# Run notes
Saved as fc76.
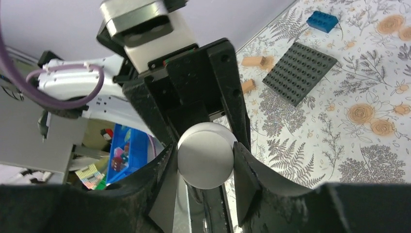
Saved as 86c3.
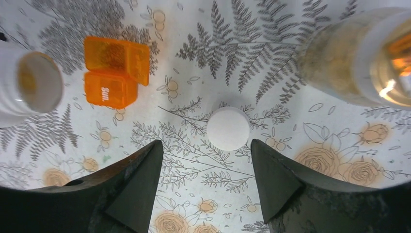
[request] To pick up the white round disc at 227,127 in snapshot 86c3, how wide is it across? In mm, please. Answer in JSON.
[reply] {"result_mm": 39}
